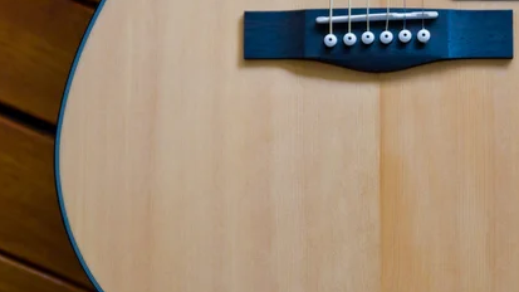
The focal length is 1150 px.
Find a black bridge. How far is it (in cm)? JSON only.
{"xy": [378, 54], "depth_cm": 70.5}
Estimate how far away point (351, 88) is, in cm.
70.4
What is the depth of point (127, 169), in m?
0.71
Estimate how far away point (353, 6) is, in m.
0.71
